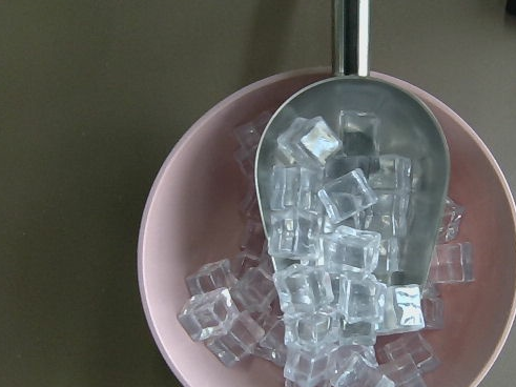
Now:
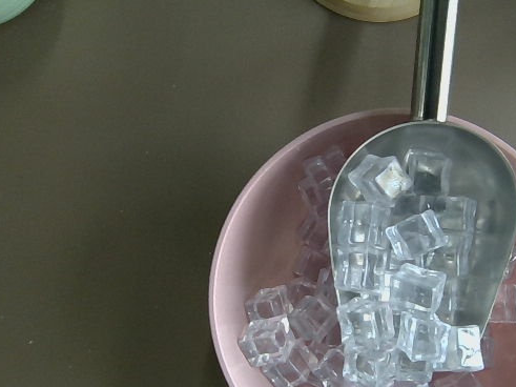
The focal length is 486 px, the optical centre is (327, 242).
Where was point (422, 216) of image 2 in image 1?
[353, 175]
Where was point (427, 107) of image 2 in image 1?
[347, 62]
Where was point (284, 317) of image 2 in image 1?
[224, 289]
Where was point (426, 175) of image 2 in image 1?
[355, 134]
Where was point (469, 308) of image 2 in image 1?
[408, 269]
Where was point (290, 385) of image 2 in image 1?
[237, 358]
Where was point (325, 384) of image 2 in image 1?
[273, 355]
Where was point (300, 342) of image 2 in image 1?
[244, 314]
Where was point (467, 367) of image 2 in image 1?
[406, 326]
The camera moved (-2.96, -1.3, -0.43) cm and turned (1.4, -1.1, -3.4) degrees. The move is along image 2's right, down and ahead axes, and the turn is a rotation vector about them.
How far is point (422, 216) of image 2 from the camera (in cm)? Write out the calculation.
Same point in image 1: (353, 175)
Lens distortion: small
Without the rotation = (353, 175) rotated by (-1.4, 1.1, 3.4) degrees = (366, 189)
Parallax in x = 366 - 422 = -56 px
Pixels from centre = 366 - 327 = 39 px
Depth = (focal length * move right - pixels from centre * move ahead) / parallax = (486 * (-2.96) - 39 * (-0.43)) / (-56) = (-1438.56 - (-16.77)) / (-56) = -1421.79 / (-56) = 25.4 cm
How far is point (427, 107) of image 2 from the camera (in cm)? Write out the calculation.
Same point in image 1: (347, 62)
Lens distortion: small
Without the rotation = (347, 62) rotated by (-1.4, 1.1, 3.4) degrees = (366, 77)
Parallax in x = 366 - 427 = -61 px
Pixels from centre = 366 - 327 = 39 px
Depth = (focal length * move right - pixels from centre * move ahead) / parallax = (486 * (-2.96) - 39 * (-0.43)) / (-61) = (-1438.56 - (-16.77)) / (-61) = -1421.79 / (-61) = 23.3 cm
